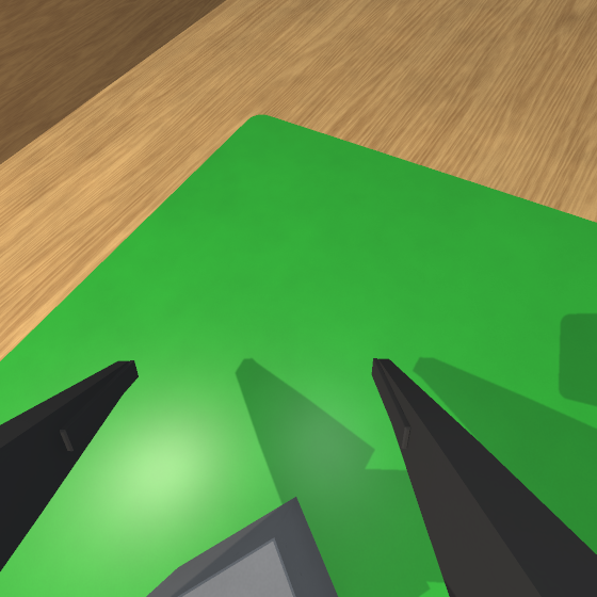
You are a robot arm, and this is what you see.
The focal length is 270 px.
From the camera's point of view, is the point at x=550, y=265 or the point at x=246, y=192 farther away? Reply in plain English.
Farther: the point at x=246, y=192
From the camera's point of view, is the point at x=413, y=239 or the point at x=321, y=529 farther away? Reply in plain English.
Farther: the point at x=413, y=239
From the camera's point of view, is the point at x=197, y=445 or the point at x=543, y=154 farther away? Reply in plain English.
Farther: the point at x=543, y=154
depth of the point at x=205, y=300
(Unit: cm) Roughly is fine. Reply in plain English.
Depth: 19cm.
